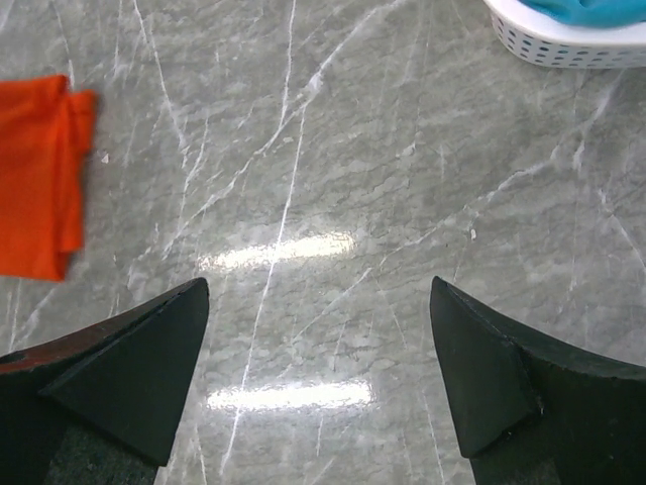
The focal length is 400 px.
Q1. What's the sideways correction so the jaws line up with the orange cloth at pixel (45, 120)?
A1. 29.8 centimetres to the left, more or less.

